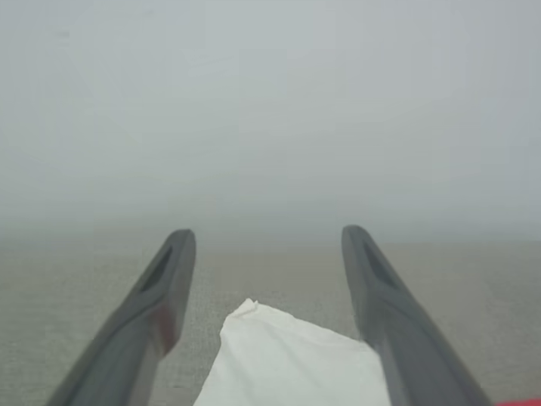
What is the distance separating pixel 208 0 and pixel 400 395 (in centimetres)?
40.4

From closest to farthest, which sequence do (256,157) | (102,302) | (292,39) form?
1. (102,302)
2. (292,39)
3. (256,157)

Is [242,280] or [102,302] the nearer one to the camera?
[102,302]

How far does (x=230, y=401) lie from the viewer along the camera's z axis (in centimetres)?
24.7

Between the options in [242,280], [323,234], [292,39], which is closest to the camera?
[242,280]

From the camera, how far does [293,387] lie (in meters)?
0.259

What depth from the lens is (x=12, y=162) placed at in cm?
44.8

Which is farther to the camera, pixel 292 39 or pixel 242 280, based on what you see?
pixel 292 39

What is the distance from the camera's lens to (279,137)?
473 millimetres

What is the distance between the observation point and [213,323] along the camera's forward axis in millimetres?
302

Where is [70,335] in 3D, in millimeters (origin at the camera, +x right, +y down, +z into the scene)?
(-151, 100, 280)

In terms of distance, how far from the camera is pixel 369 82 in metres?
0.448

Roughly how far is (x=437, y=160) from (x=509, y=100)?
12.2cm

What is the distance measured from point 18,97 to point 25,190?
12.2 centimetres

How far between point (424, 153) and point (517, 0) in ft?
0.685

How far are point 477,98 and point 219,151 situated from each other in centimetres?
35.0

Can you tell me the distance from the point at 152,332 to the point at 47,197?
482 millimetres

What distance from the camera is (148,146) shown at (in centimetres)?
45.6

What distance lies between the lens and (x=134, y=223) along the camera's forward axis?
51.6 cm

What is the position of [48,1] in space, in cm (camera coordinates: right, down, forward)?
(-21.3, -19.5, 36.0)

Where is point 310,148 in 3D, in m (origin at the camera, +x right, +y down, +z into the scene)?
(0.053, -0.073, 0.489)

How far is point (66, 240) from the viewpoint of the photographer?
20.38 inches

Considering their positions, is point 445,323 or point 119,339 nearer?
point 119,339
